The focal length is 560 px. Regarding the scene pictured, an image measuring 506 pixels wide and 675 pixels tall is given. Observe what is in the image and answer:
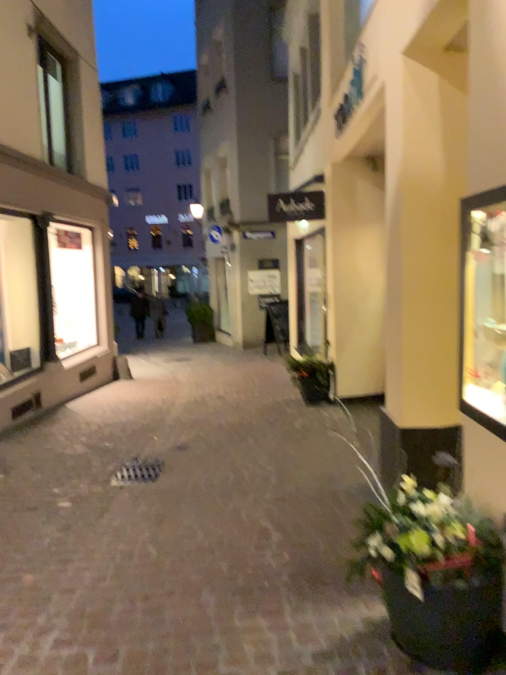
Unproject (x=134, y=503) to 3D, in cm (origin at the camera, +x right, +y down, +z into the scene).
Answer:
(-79, 117, 374)

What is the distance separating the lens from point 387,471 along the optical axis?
352 cm

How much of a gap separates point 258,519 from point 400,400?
119cm

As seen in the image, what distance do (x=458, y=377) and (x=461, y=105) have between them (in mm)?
1611

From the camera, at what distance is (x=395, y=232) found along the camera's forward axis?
3.48 m

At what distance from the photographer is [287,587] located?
2.62 meters

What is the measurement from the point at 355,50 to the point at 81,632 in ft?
13.4

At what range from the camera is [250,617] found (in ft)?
7.86

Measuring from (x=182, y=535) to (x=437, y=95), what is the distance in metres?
2.96

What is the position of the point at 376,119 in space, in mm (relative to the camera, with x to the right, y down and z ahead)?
(818, -1383, 3639)

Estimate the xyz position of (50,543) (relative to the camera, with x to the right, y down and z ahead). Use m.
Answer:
(-1.16, 1.23, 3.20)

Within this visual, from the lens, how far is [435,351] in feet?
10.9

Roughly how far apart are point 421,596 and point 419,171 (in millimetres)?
2331

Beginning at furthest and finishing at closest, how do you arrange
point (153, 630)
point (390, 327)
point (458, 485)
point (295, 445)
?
point (295, 445) > point (390, 327) > point (458, 485) > point (153, 630)

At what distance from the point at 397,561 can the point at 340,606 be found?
69 cm

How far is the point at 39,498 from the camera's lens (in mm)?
3867

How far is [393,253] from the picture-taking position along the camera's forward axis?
353 cm

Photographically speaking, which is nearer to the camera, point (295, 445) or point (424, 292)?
point (424, 292)

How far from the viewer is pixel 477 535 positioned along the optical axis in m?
2.03

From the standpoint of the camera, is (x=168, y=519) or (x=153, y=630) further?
(x=168, y=519)

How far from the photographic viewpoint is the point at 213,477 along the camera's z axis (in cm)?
412

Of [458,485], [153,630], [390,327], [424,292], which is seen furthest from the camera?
[390,327]
